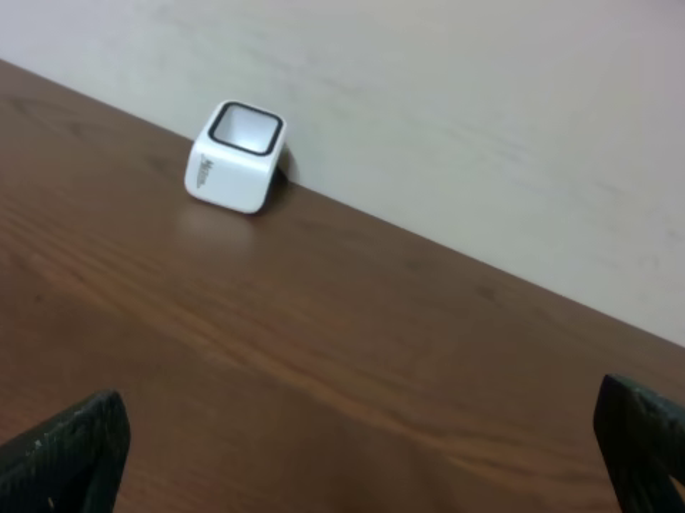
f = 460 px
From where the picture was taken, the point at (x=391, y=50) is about 55 centimetres away.
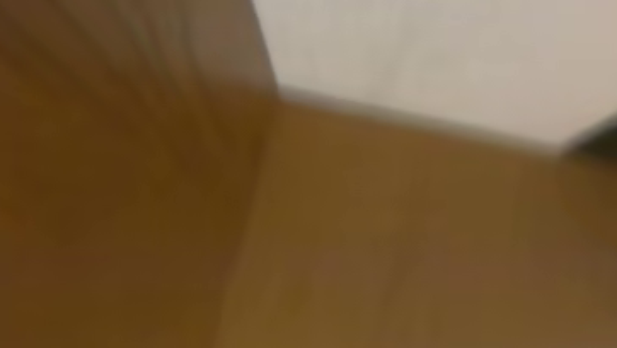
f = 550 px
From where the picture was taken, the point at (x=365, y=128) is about 64 centimetres away.
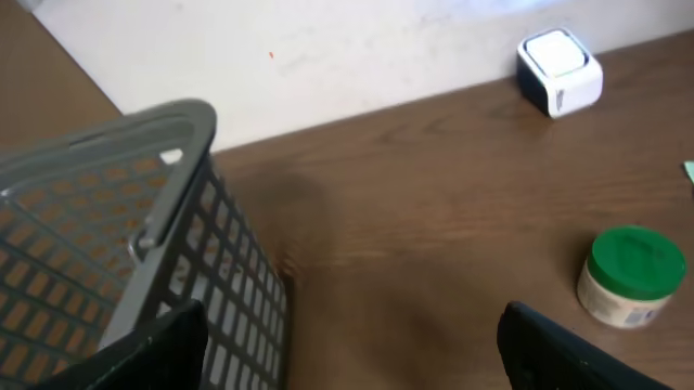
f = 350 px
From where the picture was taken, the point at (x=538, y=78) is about 54 centimetres away.
